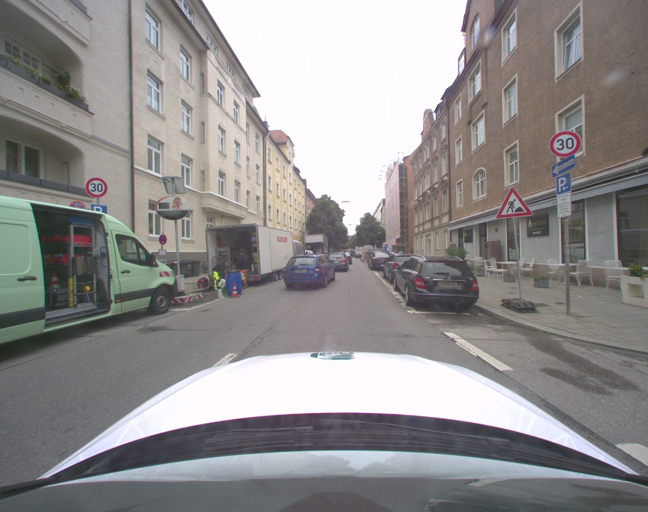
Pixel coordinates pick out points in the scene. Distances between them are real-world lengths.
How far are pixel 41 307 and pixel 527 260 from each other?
16705 millimetres

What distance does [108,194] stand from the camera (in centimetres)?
808

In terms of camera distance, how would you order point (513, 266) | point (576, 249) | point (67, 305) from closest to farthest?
point (67, 305), point (576, 249), point (513, 266)

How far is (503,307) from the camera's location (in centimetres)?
677

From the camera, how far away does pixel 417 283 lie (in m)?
6.86

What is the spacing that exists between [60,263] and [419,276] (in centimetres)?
802

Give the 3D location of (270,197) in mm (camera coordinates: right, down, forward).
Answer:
(-6908, -7654, 35178)

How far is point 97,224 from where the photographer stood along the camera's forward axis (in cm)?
600

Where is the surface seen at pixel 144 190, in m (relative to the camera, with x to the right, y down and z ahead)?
(-9.58, -3.48, 14.46)

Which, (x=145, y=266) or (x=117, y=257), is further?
(x=145, y=266)

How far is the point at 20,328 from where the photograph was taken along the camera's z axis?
13.9 feet

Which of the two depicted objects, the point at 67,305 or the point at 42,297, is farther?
the point at 67,305

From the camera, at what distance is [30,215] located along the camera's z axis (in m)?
4.54

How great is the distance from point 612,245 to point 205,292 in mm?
14919

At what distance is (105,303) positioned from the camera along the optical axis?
19.4ft

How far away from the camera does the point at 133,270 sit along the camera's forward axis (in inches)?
253

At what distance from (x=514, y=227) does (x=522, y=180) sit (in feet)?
8.46

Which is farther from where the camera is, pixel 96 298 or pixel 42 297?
pixel 96 298

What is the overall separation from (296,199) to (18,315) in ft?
156

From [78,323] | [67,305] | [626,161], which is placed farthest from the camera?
[626,161]

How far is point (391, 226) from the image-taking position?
168 ft

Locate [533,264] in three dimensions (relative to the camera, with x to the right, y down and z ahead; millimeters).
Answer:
(9733, 363, 12131)

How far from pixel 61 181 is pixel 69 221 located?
8786mm
